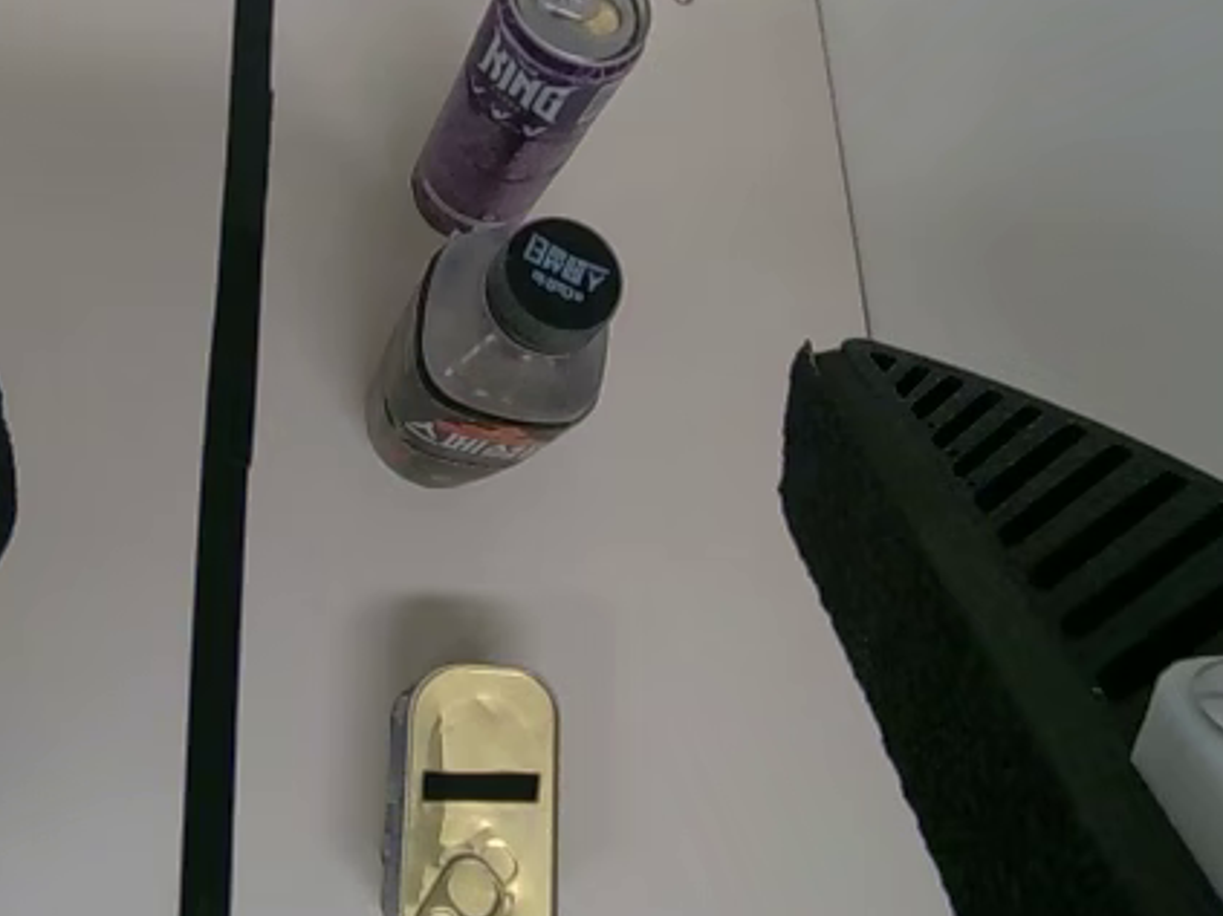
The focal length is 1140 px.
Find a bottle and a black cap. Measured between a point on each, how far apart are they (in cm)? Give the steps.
Bottle: at (492, 365), depth ≈ 36.6 cm
Black cap: at (556, 284), depth ≈ 34.6 cm
Difference in the image plane ≈ 3.2 cm
Depth difference = 36.6 - 34.6 = 2.0 cm
Total distance = sqrt(difference in the image plane^2 + depth difference^2) = sqrt(3.2^2 + 2.0^2) = 3.8 cm
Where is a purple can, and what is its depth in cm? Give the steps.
Pixel: (565, 30)
Edge pixels: (467, 62), (588, 123)
Apparent span = sqrt((588 - 467)^2 + (123 - 62)^2) = 136 px
Real span ≈ 5.1 cm
Distance = focal length * real span / apparent span = 1140 * 5.1 / 136 = 42.8 cm
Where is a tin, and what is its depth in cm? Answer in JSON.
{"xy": [472, 738], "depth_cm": 40.6}
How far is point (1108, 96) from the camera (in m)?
0.444
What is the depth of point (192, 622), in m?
0.438
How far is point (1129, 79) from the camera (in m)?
0.435
